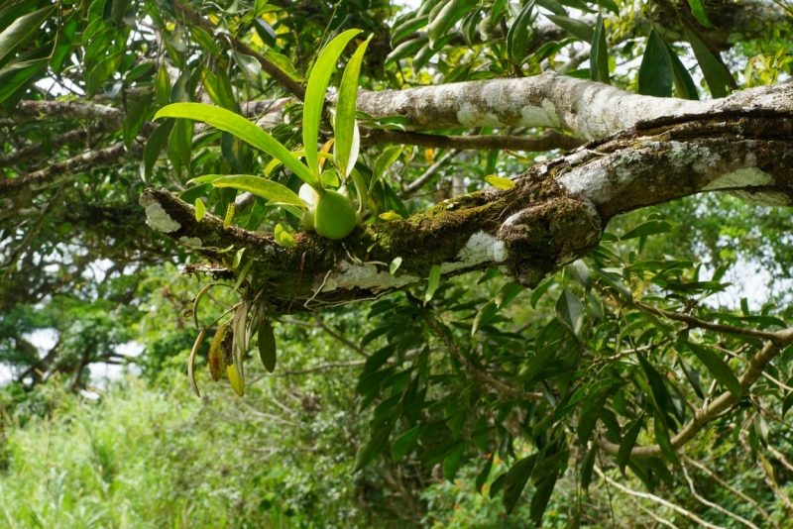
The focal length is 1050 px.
* **the knot on branch at column 549, row 236 depth value (m):** 1.066
* **the green bulb_width (m):** 0.043
* **the knot on branch at column 549, row 236 grasp width (m):** 0.099
* **distance between the green bulb at column 334, row 215 and the knot on branch at column 549, row 236 (m):** 0.233
* **the green bulb depth (from camera) (m):** 1.130
